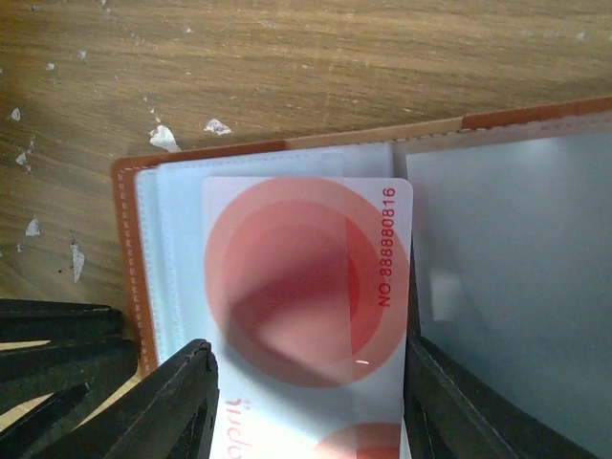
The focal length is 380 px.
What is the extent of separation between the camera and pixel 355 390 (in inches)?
3.52

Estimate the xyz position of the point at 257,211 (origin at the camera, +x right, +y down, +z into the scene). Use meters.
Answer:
(-0.012, -0.005, 0.093)

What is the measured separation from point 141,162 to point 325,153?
64mm

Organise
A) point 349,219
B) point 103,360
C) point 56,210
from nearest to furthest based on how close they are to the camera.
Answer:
point 349,219 < point 103,360 < point 56,210

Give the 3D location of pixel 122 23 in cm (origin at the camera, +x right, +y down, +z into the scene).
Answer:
(-5.8, -6.5, 11.6)

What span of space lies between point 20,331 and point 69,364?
0.02 m

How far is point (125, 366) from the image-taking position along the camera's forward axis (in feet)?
0.38

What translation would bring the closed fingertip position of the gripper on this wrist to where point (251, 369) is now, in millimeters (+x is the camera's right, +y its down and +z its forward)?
(-15, 4, 3)

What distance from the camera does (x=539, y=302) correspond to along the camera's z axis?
8.3cm

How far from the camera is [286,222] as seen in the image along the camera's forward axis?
90 millimetres

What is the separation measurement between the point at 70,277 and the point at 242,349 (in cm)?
8.2

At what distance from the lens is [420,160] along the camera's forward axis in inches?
3.40

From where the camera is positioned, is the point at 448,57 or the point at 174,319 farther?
the point at 174,319

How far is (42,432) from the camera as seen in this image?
3.99 inches

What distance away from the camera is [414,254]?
0.09m

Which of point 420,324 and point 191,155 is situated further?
point 191,155

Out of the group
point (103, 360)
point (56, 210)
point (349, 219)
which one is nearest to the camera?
point (349, 219)

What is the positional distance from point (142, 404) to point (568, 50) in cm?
10.8

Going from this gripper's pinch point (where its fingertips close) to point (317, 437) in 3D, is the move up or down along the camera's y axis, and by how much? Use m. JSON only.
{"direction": "down", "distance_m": 0.019}

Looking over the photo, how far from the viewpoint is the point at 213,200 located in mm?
98

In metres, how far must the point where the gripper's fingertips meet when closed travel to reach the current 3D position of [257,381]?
0.01

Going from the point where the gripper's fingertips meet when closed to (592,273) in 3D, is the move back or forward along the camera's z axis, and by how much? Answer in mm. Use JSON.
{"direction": "back", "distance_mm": 17}

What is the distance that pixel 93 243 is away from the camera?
0.13 m

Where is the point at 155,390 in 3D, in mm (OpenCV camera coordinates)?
(-27, 29, 66)

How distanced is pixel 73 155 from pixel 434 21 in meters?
0.12

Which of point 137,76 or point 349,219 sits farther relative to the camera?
point 137,76
